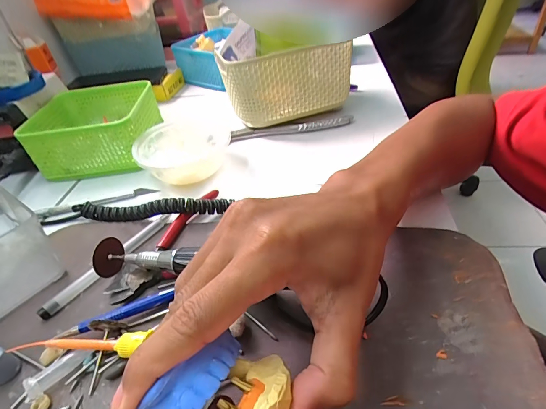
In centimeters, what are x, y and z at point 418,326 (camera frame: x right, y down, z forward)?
(9.5, 7.9, 21.5)

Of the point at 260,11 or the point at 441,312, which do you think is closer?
the point at 441,312

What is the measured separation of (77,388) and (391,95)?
19.68 inches

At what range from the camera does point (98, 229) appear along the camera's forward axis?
0.319 m

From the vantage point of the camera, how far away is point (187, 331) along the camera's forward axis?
12.9 centimetres

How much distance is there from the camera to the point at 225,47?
409 mm

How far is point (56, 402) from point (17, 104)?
338mm

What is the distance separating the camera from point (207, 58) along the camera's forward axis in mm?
514

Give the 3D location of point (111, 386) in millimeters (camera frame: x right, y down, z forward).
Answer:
(-99, 112, 207)

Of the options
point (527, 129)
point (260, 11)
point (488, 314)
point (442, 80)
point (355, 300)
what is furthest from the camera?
point (442, 80)

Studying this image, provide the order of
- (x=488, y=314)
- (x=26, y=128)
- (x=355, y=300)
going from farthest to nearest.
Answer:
1. (x=26, y=128)
2. (x=488, y=314)
3. (x=355, y=300)

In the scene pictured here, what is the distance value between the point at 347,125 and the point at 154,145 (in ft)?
0.778

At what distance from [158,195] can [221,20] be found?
424mm

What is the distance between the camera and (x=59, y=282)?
10.91 inches

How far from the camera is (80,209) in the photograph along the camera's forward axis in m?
0.330

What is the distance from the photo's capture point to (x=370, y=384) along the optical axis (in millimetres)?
191

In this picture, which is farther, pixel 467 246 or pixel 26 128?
pixel 26 128

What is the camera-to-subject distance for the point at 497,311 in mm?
216

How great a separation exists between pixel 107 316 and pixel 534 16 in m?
2.867

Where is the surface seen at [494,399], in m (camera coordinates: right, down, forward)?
(0.120, 0.105, 0.179)

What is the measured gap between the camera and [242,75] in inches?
14.90

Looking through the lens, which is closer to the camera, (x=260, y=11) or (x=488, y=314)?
(x=488, y=314)

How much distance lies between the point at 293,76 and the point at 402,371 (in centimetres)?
32.2
